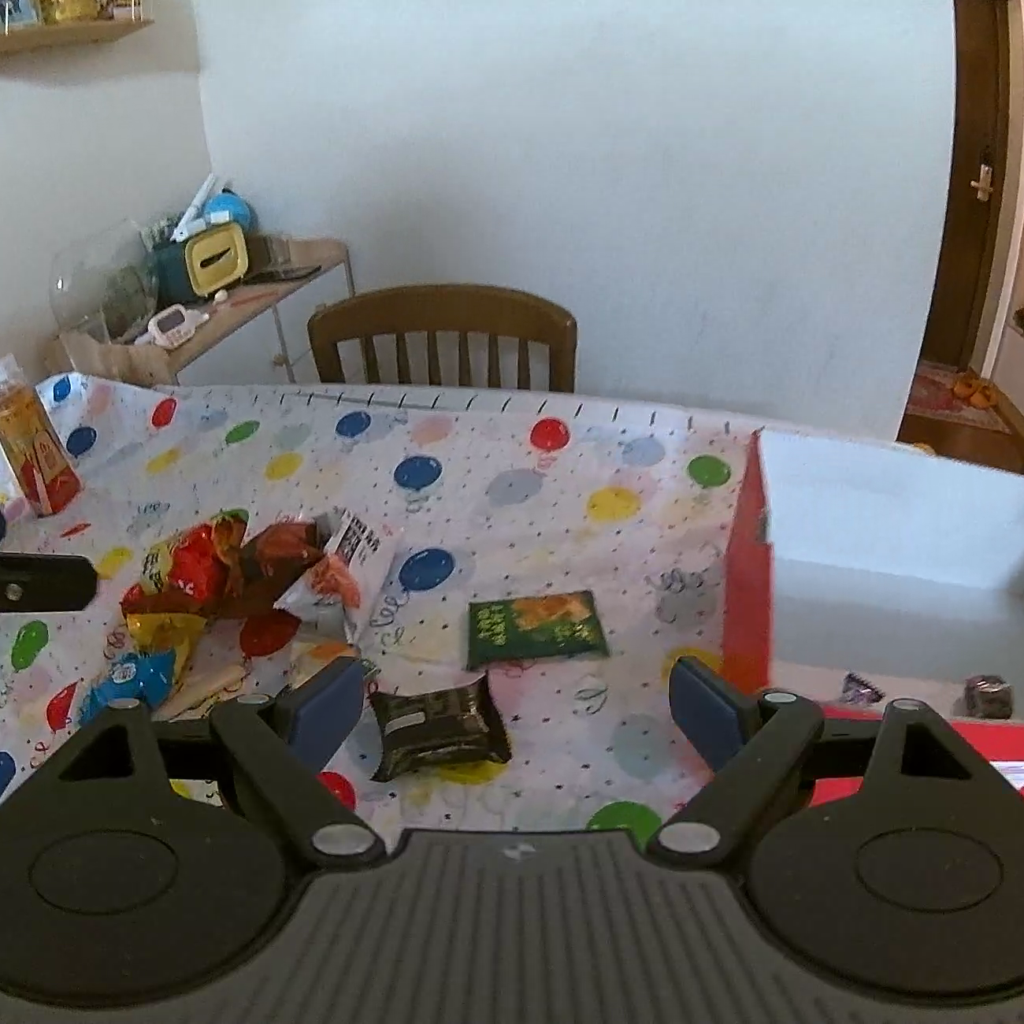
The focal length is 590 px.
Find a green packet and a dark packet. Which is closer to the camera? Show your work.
Green packet: at (536, 630), depth ≈ 36.2 cm
Dark packet: at (437, 724), depth ≈ 29.8 cm
Comparison: 29.8 < 36.2
Closer to the camera: dark packet
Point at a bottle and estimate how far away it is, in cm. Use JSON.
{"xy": [30, 440], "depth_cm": 46.9}
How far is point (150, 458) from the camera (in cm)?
58.8
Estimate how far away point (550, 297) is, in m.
1.173
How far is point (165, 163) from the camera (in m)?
0.934
